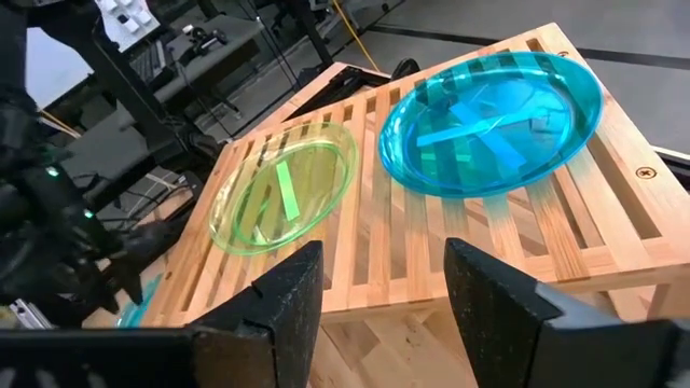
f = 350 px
For pixel (298, 327) and pixel (249, 84), whose distance to the camera is larger?
pixel (249, 84)

Give me the depth of pixel (73, 205). Report lengths in meters. Leave out the unit.
0.409

How long would a straight line from pixel (73, 205) to pixel (392, 97) be? Report lengths in meters. Leave out the unit.
0.389

Given pixel (392, 97) and pixel (94, 238), return the one farther from the camera.
pixel (94, 238)

How far into the scene is pixel (533, 357), counting from the camera? Report lengths in meters. Leave out the unit.
0.062

Tell me the distance from the viewpoint to pixel (363, 330). Report lengths in meters. Leave out the unit.
0.400

What's the straight distance from pixel (298, 327) over to pixel (363, 330)? Report lengths in meters. Leave out the unit.
0.351

